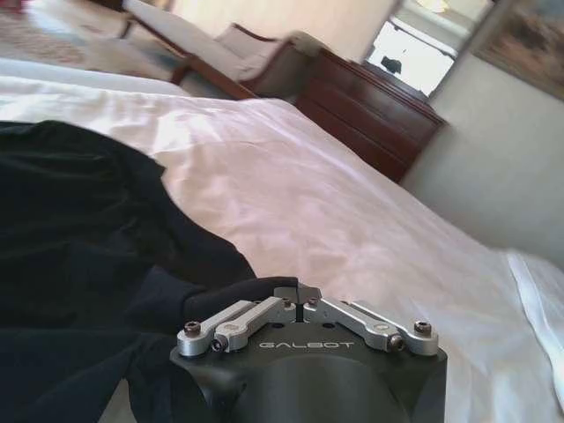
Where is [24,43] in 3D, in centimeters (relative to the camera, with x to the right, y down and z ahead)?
(-168.1, -112.8, 226.8)

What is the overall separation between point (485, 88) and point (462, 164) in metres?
0.619

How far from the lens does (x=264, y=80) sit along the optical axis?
2.855m

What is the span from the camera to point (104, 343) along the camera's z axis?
25.3 centimetres

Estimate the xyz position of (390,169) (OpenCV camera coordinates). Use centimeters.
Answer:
(89.6, -35.1, 274.2)

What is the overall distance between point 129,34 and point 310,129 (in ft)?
10.887

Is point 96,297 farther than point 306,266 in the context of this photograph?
No

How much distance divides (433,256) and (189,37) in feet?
10.296

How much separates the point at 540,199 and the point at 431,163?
87.3cm

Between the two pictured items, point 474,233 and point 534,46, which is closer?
point 534,46

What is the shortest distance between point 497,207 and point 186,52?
306.7cm

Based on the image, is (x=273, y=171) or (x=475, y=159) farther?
(x=475, y=159)

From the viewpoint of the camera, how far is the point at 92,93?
0.708 m

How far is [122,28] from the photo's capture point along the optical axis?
3.445 metres

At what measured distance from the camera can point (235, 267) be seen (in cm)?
44.8

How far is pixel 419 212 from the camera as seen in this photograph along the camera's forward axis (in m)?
1.150

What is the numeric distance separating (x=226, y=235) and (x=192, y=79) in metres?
1.407

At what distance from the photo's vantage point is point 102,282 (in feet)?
1.086

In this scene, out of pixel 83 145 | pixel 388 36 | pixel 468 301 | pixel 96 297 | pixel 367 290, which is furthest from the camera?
pixel 388 36

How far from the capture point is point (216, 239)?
466mm

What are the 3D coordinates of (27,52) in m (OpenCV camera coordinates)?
(-1.592, -1.028, 2.177)

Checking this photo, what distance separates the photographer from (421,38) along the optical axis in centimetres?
283.4

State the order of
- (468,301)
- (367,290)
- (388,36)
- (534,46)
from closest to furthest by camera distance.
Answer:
1. (367,290)
2. (468,301)
3. (534,46)
4. (388,36)
